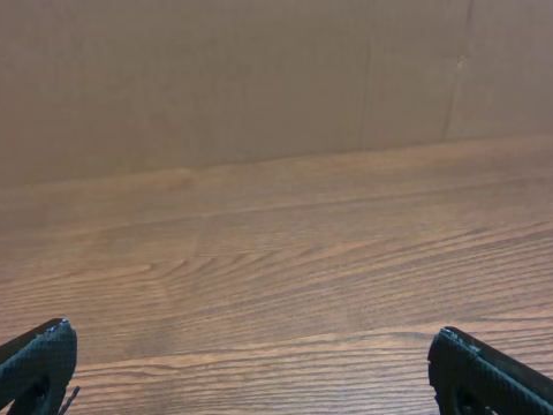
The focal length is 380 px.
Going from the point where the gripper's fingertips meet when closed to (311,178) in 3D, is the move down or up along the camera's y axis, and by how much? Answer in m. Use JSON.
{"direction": "up", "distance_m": 0.077}

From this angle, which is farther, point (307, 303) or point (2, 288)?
point (2, 288)

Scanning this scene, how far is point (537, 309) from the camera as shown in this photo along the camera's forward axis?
0.324 m

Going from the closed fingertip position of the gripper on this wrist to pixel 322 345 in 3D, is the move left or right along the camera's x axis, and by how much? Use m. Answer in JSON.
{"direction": "right", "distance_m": 0.042}

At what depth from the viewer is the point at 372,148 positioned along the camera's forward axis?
64.5cm

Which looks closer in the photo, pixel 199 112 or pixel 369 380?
pixel 369 380

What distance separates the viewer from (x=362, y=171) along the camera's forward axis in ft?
1.881

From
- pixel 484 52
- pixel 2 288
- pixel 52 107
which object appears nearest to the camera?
pixel 2 288

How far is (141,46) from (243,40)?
142 millimetres

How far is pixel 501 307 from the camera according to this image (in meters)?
0.328

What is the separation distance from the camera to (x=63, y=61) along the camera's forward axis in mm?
501

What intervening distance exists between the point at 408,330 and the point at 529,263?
160 millimetres

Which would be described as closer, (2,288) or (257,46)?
(2,288)

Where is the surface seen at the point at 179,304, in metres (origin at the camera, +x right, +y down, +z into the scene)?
(-0.091, 0.090, 0.342)

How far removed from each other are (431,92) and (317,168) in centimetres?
22.1

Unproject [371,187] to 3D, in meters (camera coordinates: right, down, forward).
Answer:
(0.130, -0.028, 0.524)

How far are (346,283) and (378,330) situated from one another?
0.199ft

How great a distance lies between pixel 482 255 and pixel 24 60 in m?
0.617

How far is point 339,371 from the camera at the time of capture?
0.914ft

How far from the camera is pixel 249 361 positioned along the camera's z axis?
0.946ft

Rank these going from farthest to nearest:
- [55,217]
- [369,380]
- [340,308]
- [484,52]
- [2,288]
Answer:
1. [484,52]
2. [55,217]
3. [2,288]
4. [340,308]
5. [369,380]

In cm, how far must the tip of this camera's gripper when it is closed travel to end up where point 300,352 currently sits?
21.6

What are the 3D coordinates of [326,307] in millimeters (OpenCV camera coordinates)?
(44, 89, 335)

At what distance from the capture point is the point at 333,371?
279mm

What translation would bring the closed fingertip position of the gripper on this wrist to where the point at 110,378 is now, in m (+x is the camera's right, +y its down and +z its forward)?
(-0.121, 0.097, 0.182)

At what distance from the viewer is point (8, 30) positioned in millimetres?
470

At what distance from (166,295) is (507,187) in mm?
454
